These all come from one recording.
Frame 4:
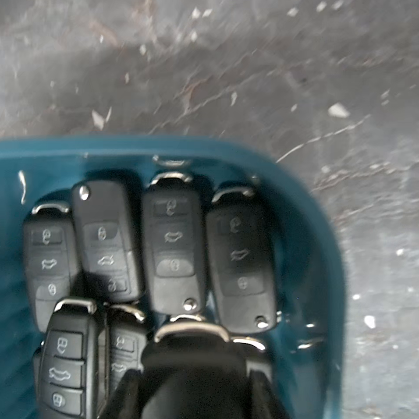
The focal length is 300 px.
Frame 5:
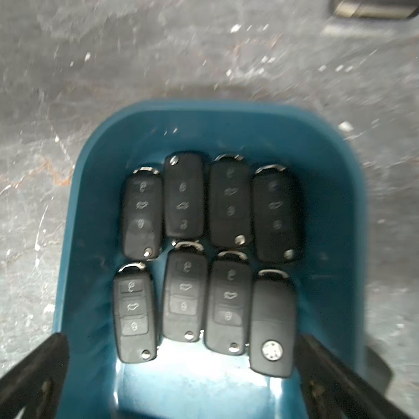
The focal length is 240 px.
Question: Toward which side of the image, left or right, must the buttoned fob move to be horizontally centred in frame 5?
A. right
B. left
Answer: A.

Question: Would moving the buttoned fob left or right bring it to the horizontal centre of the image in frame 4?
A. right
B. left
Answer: A.

